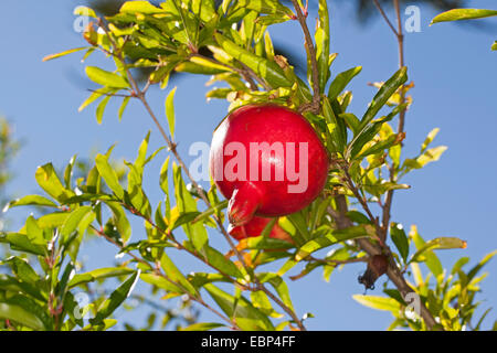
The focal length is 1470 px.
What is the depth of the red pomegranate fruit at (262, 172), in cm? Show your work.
Opposite edges: (269, 103), (269, 217)
Physical size ≈ 7.5 cm
Apparent size = 217 - 103 = 114 px
Distance = focal length × physical size / apparent size = 1470 × 7.5 / 114 = 96.7 cm
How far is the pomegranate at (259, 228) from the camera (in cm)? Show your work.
Opposite edges: (227, 233), (288, 234)
Physical size ≈ 5.0 cm
Apparent size = √((288 - 227)² + (234 - 233)²) = 61 px
Distance = focal length × physical size / apparent size = 1470 × 5.0 / 61 = 120.5 cm
